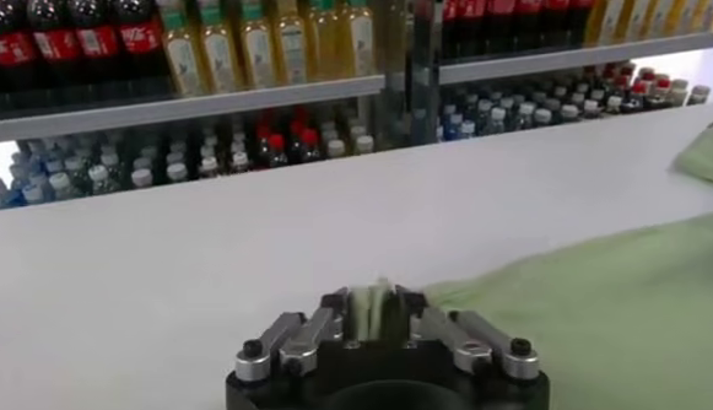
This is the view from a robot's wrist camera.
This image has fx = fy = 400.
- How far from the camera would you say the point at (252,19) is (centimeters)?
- 75.0 cm or so.
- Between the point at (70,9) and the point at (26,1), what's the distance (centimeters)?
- Roughly 6.7 cm.
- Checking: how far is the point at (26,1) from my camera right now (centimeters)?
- About 67.6 cm from the camera.
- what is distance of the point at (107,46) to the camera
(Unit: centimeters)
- The camera is 71.3 cm from the point at (107,46).
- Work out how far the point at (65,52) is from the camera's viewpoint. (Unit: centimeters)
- That's 70.0 cm.
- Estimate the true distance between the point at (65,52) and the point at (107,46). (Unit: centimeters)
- roughly 7.0 cm
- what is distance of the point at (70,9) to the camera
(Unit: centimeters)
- Around 69.0 cm.
